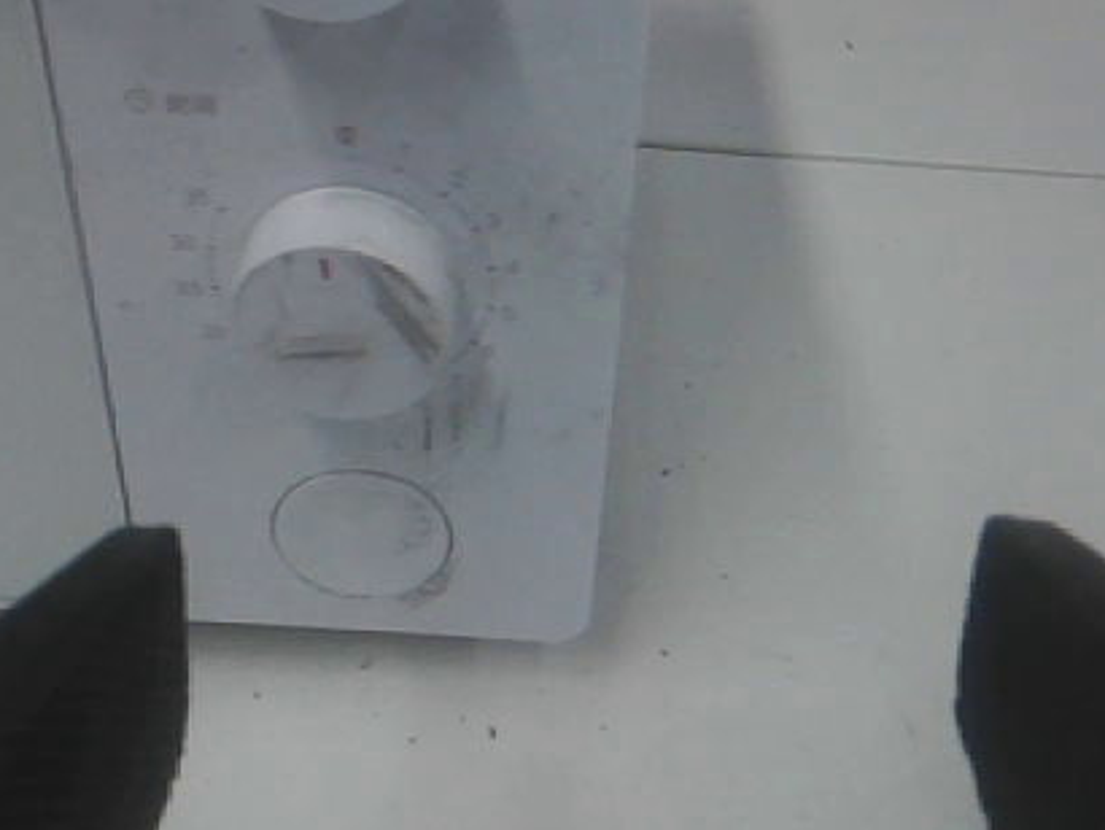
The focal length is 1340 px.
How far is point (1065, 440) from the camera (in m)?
0.382
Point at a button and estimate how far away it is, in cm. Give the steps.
Position in the image: (359, 532)
Opposite edges: (270, 534), (451, 534)
Apparent size = 451 - 270 = 181 px
Actual size: about 3.6 cm
Depth = focal length * actual size / apparent size = 1340 * 3.6 / 181 = 26.7 cm
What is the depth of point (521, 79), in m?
0.212
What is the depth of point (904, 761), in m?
0.288
